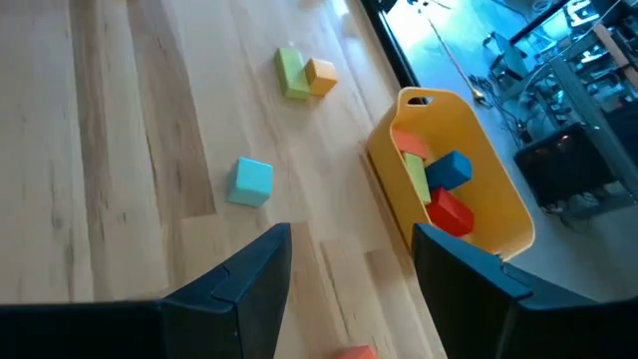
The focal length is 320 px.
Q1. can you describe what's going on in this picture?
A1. a dark two-fingered gripper is over a wooden tabletop with a few colourful blocks scattered on it. a bin at the table's edge already has some blocks inside, and there's cluttered equipment on the floor in the background.

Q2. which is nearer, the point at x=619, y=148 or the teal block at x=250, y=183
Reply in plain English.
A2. The teal block at x=250, y=183 is closest.

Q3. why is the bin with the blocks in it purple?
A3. it's not purple, the bin is a yellow-orange colour.

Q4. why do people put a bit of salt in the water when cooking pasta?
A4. it seasons the pasta as it cooks so it doesn't taste bland.

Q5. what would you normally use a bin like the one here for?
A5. it's normally used for storing or carrying small things so they stay together.

